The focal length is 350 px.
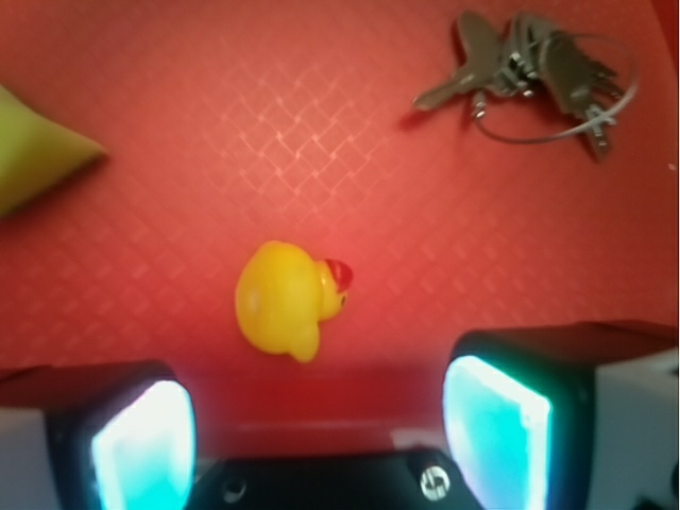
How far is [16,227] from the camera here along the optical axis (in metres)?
0.103

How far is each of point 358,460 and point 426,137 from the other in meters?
0.104

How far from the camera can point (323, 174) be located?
0.113m

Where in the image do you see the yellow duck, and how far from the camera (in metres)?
(282, 310), 0.092 metres

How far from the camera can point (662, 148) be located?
13.0cm

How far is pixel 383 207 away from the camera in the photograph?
11.6cm

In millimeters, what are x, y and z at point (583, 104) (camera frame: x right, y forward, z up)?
(93, 116, 55)

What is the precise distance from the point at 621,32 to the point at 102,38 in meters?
0.198

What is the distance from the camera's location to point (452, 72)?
0.384ft

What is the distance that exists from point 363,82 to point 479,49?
0.042 metres

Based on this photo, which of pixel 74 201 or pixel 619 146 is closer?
pixel 74 201

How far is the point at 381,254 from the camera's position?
0.116 m

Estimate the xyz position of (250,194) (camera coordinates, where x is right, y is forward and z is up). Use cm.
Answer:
(-2.3, 11.0, 2.1)

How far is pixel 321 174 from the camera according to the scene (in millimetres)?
113

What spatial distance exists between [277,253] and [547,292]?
9.9 centimetres

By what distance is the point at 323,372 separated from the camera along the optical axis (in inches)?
4.54
